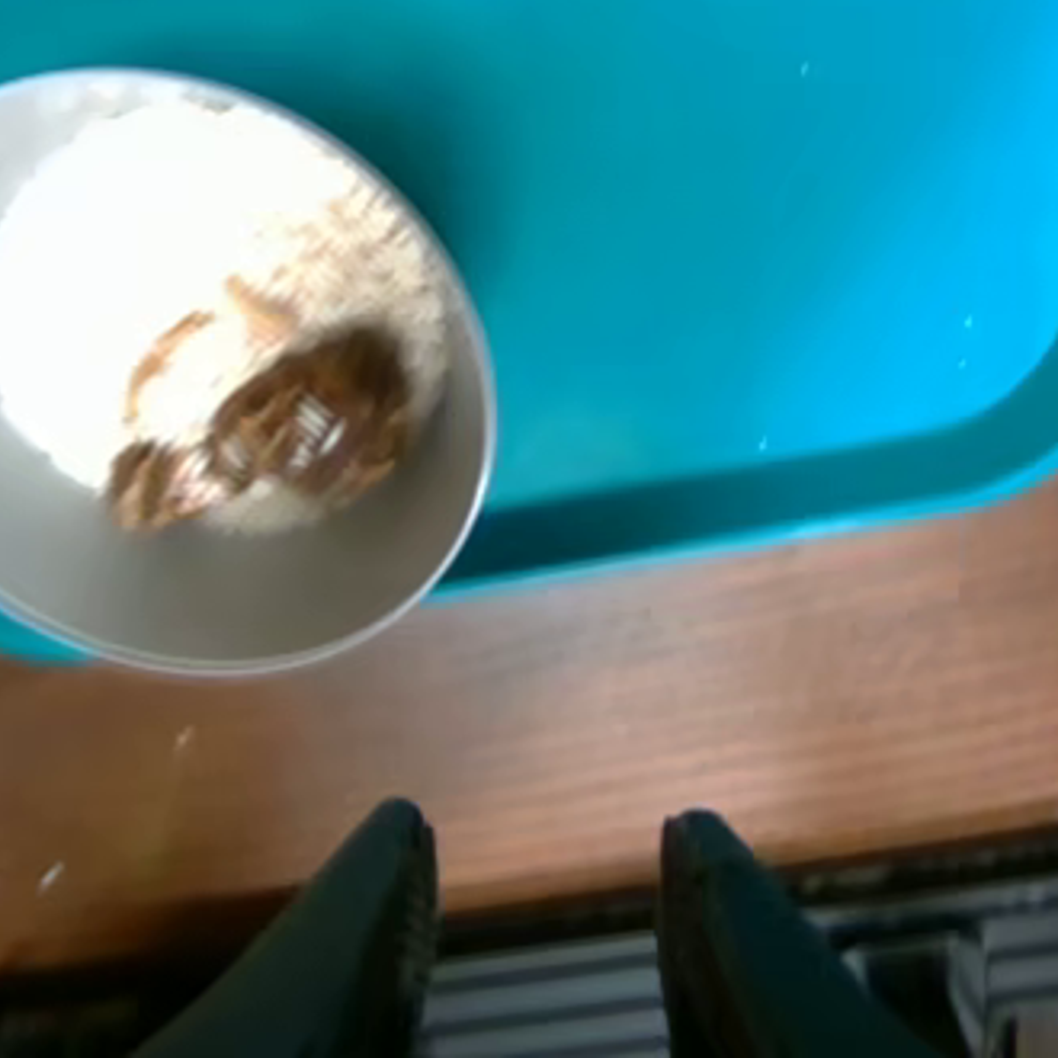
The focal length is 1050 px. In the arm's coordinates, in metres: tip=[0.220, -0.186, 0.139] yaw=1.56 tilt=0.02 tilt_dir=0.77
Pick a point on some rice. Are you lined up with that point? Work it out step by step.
Rice: at (197, 213)
Where the gripper would land: (540, 328)
Offset right in the image: about -0.066 m
Offset up in the image: about 0.028 m
Image right, in the arm's axes = (cos(yaw), sin(yaw)) = (cos(1.56), sin(1.56)) = (0.011, 1.000)
Image up, in the arm's axes = (-sin(yaw), cos(yaw)) = (-1.000, 0.011)
Move = offset right * image right + offset up * image up = -0.066 * (0.011, 1.000) + 0.028 * (-1.000, 0.011) = (-0.029, -0.066) m
Target = tip + move = (0.220, -0.186) + (-0.029, -0.066) = (0.191, -0.252) m
Distance to move = sqrt((-0.029)^2 + (-0.066)^2) = 0.072 m
Lined up (within 0.02 m)? 0.072 >= 0.02, so no
